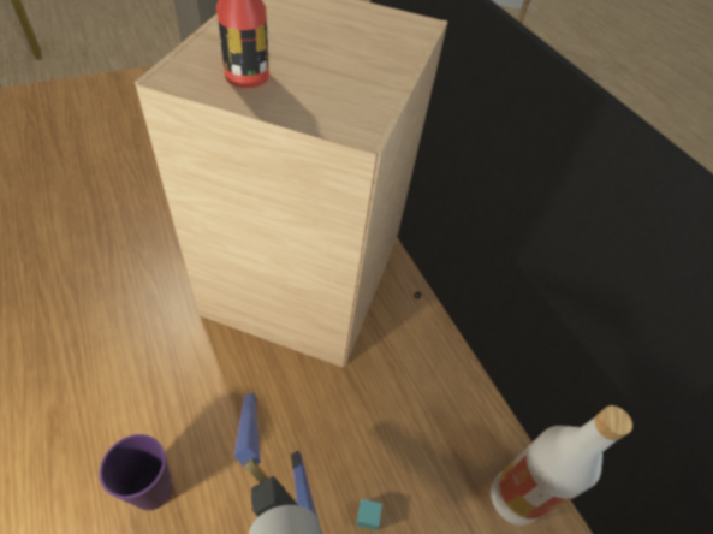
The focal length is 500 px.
Between the spot at (x=28, y=119) and the cup seen at (x=137, y=472), which is at greater depth?
A: the cup seen at (x=137, y=472) B: the spot at (x=28, y=119)
B
Distance between the block seen at (x=368, y=515) and the cup seen at (x=137, y=472) please
A: 7 in B: 49 in C: 13 in D: 25 in
C
whats closer to the camera the bottle seen at (x=557, y=467) or the block seen at (x=368, y=515)
A: the bottle B: the block
A
Is the spot at (x=380, y=90) further away from the camera than the spot at (x=372, y=325)?
A: No B: Yes
A
How far is the spot at (x=136, y=411) away from the bottle seen at (x=557, y=467)?
A: 24 in B: 17 in
A
Say the depth of the spot at (x=160, y=461).
A: 15 in B: 5 in C: 8 in D: 27 in
D
